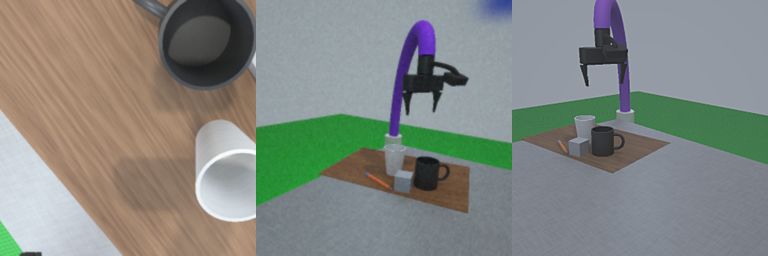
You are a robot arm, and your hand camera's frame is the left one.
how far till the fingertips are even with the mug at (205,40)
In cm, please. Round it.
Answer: It's 20 cm.
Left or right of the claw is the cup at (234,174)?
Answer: Hmm, right.
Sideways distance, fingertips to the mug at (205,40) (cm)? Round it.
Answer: For the mug at (205,40): 5 cm to the right.
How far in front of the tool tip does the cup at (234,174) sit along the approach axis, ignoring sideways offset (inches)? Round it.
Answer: Approximately 7 in.
